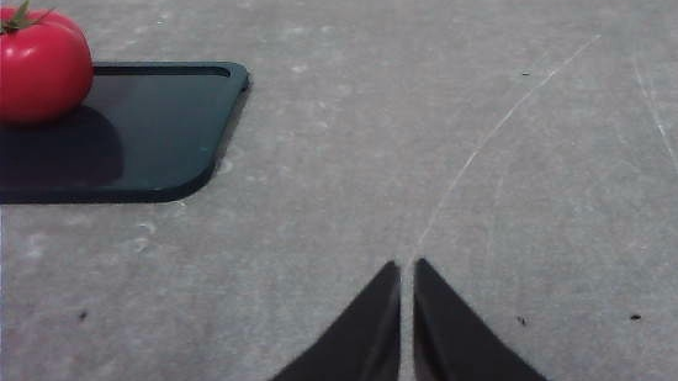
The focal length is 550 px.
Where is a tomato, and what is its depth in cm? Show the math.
Location: (44, 53)
Opposite edges: (46, 11), (46, 120)
Span in pixels = 120 − 11 = 109 px
True span ≈ 6.9 cm
Distance from the camera = focal length × true span / span in pixels = 550 × 6.9 / 109 = 34.8 cm
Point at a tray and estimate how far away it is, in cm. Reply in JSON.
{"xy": [141, 141], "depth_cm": 35.2}
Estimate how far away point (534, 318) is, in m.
0.254
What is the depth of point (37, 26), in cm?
34.2
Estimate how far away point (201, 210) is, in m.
0.308
